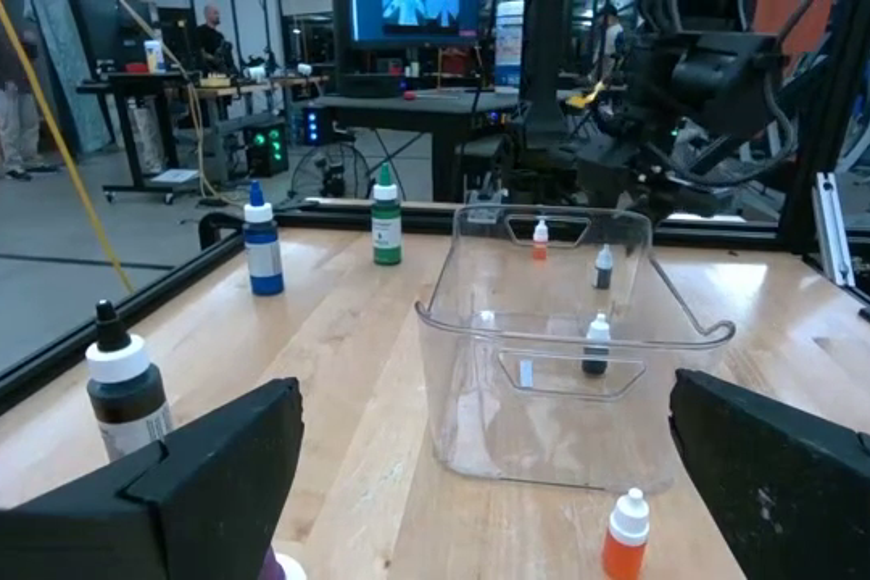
Prompt: Relative to the gripper in the camera image, which side does the orange bottle at (629,517) occupy, left or right?
Response: Right

Prompt: If I crop the image to keep only what lies left of the gripper, will the orange bottle at (629,517) still be in the crop?
Response: No

